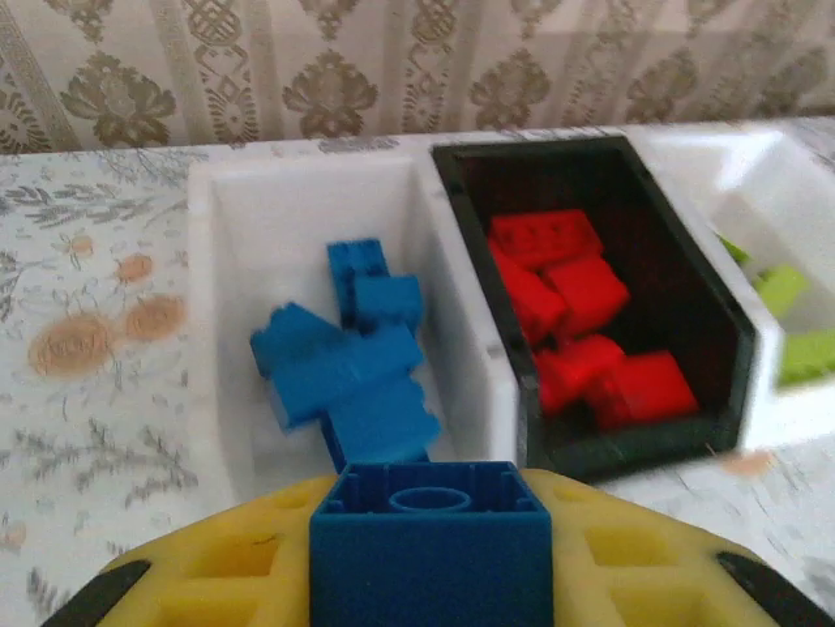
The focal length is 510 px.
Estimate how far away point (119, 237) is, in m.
0.31
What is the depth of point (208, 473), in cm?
17.8
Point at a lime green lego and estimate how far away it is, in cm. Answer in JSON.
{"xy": [780, 284], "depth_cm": 30.8}
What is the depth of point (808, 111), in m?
0.50
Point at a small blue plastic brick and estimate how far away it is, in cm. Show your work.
Position in the image: (422, 545)
Endpoints: (309, 544), (551, 544)
Size in the image = 551 - 309 = 242 px
Physical size ~ 3.2 cm
Distance = focal length * physical size / size in the image = 510 * 3.2 / 242 = 6.7 cm
